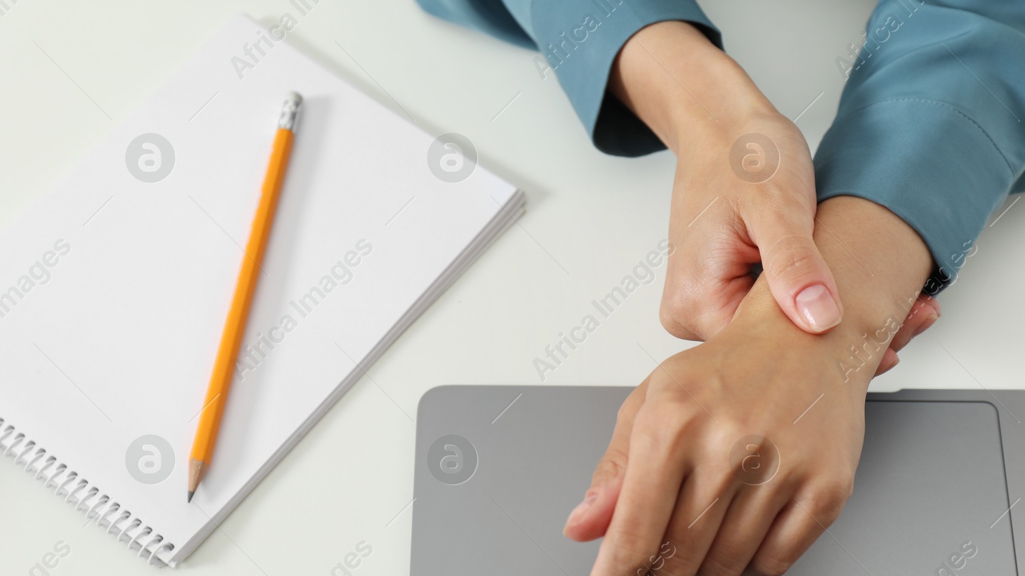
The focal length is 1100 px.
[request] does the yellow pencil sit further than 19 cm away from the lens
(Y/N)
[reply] Y
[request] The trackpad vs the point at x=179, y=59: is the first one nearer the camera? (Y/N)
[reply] Y
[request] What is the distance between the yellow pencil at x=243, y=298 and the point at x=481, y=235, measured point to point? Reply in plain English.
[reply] Straight-line distance, the yellow pencil at x=243, y=298 to the point at x=481, y=235: 9.4 cm.
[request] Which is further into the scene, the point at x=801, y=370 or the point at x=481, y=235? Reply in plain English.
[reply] Between the point at x=801, y=370 and the point at x=481, y=235, the one lying at greater depth is the point at x=481, y=235.
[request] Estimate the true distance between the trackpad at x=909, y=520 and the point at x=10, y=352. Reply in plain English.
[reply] The trackpad at x=909, y=520 and the point at x=10, y=352 sit about 33.6 cm from each other.
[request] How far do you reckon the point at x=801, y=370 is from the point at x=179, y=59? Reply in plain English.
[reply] As the crow flies, the point at x=801, y=370 to the point at x=179, y=59 is 31.1 cm.
